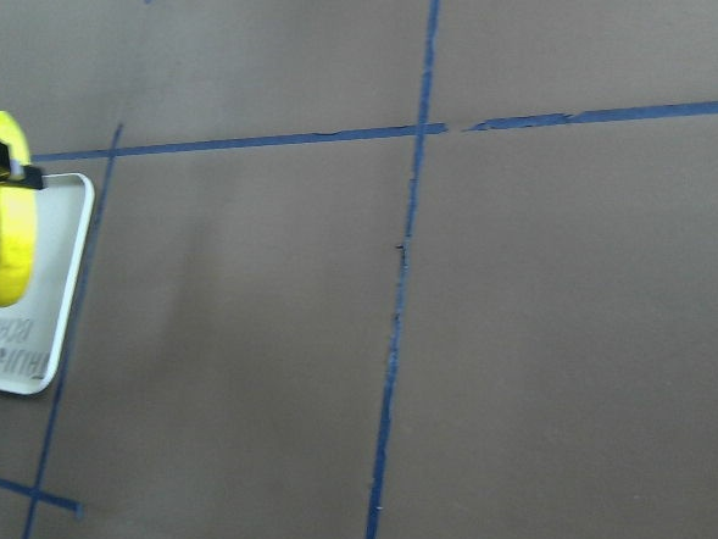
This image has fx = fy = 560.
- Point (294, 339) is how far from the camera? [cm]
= 52.8
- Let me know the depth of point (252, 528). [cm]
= 50.5
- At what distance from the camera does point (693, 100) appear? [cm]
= 42.6
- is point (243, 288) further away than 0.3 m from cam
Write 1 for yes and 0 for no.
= 1
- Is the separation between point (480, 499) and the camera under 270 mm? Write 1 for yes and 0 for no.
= 0
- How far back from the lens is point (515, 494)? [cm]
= 42.1
